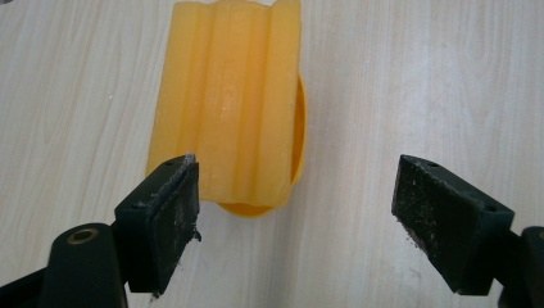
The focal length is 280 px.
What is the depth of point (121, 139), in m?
0.236
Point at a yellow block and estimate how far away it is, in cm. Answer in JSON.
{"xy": [231, 113], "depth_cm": 13.4}
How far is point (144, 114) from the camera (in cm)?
23.7
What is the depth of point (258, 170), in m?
0.128
